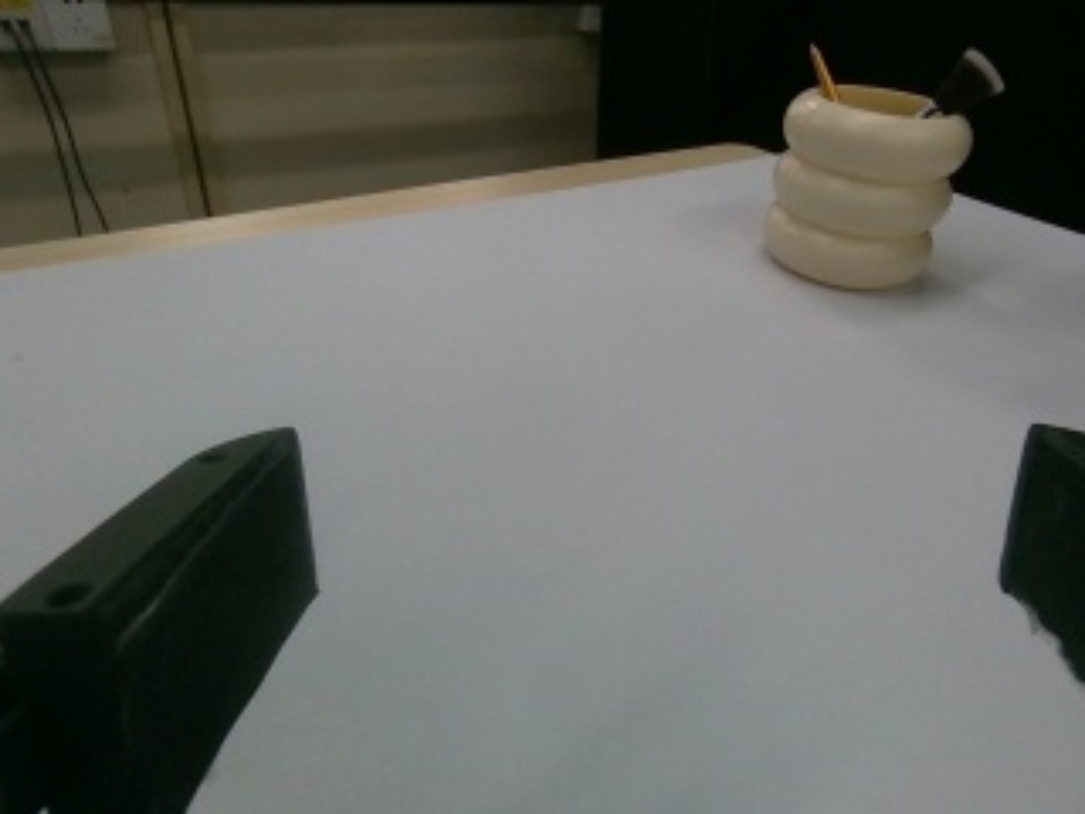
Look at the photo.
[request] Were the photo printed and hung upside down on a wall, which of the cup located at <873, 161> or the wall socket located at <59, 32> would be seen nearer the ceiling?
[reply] the cup
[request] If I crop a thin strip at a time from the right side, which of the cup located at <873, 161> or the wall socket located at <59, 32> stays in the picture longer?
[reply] the wall socket
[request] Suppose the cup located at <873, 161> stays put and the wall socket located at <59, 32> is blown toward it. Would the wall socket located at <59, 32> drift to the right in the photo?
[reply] yes
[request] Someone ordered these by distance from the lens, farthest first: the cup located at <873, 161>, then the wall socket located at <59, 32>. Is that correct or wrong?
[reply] wrong
